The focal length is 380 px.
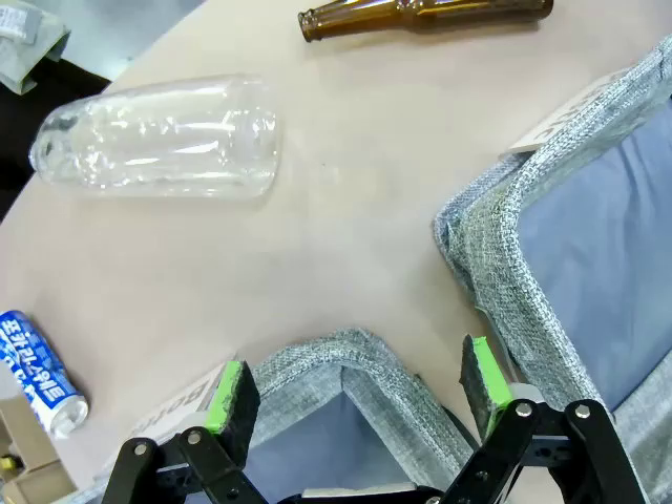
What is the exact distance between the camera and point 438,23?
9.29 inches

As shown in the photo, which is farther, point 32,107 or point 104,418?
point 32,107

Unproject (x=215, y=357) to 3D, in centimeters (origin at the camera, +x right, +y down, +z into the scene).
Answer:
(-8.9, 7.3, 26.5)

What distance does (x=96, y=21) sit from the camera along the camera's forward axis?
1.222m

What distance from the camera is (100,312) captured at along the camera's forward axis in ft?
0.946

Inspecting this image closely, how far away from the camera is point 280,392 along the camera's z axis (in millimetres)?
246

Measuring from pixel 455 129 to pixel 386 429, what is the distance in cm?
21.0

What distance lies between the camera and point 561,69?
23.8cm

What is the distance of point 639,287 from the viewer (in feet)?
0.680

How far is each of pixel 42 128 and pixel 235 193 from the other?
0.211m

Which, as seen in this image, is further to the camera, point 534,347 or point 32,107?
point 32,107

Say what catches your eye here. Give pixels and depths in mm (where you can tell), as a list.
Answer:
- desk (347,210): 257 mm
- clear plastic bottle (159,138)

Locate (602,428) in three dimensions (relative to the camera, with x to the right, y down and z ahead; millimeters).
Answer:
(69, 44, 74)

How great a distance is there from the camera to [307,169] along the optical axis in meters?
0.265

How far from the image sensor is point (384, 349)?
0.629ft

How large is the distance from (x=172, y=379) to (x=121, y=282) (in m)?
0.093

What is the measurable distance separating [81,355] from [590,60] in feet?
1.693

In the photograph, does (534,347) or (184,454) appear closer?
(184,454)
